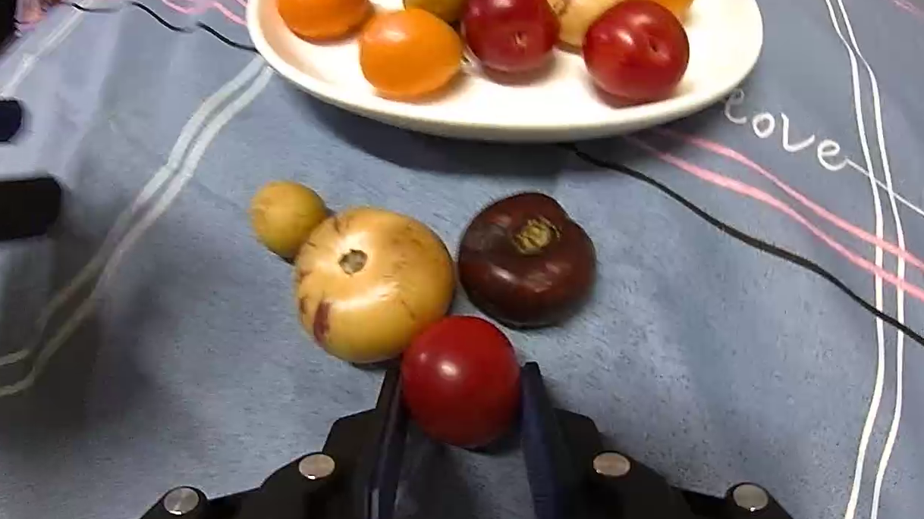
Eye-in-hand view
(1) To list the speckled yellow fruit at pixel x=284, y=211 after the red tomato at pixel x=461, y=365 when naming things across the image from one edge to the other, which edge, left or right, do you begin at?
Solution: right
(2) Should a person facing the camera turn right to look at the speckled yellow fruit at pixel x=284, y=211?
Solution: yes
